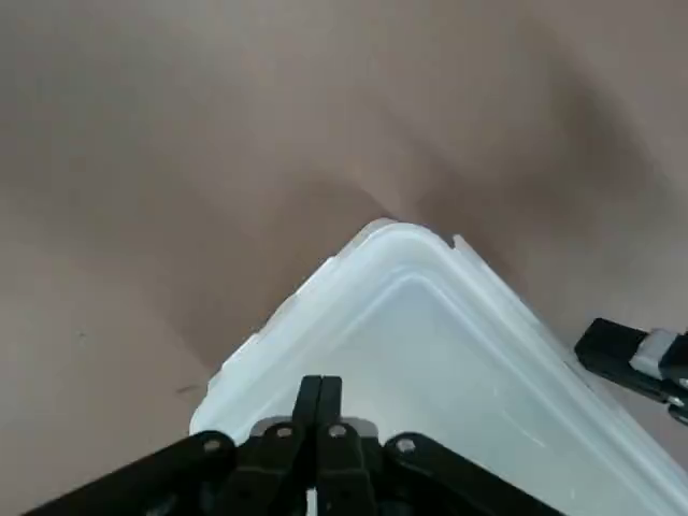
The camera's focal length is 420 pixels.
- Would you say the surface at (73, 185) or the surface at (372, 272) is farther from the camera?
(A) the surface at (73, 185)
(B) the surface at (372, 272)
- (A) the surface at (73, 185)
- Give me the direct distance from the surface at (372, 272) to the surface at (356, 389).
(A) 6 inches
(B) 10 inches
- (A) 6 inches
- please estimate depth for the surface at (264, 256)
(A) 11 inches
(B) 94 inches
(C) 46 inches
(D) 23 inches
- (A) 11 inches
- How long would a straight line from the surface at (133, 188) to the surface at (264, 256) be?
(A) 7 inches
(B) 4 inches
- (B) 4 inches
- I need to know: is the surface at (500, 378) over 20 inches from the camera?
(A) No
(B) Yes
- (A) No
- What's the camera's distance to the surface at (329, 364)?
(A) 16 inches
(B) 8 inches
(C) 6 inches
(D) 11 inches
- (D) 11 inches
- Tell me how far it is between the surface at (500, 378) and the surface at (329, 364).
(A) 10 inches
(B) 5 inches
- (B) 5 inches
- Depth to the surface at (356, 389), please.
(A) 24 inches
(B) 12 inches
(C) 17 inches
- (B) 12 inches
